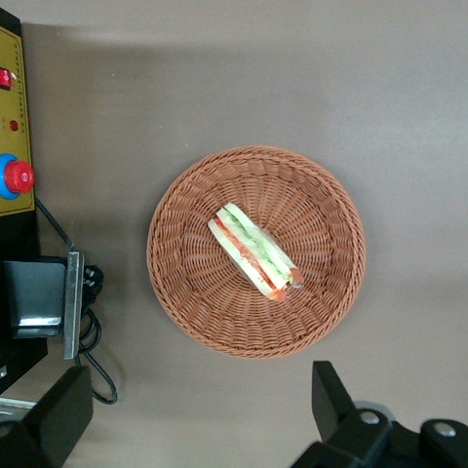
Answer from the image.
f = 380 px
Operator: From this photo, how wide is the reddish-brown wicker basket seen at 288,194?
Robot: 29.3 centimeters
